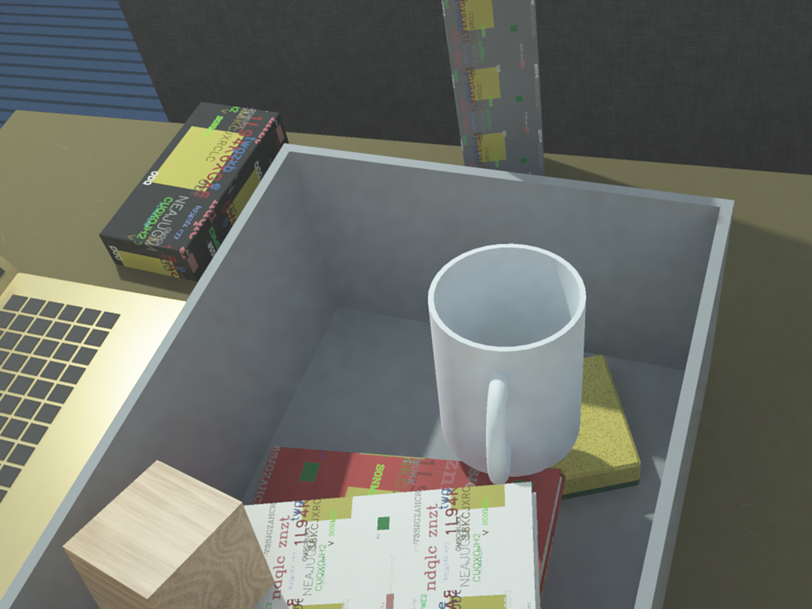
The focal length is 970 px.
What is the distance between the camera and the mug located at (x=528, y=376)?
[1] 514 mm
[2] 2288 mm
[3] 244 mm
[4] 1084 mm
1

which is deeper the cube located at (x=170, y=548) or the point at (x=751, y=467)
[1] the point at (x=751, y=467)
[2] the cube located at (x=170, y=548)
1

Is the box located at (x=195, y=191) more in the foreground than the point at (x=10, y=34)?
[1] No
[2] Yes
2

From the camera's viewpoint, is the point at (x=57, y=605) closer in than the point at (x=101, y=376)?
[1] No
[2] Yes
2

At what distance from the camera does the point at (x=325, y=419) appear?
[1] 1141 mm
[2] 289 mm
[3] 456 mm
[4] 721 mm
4

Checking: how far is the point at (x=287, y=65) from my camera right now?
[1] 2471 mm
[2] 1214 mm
2

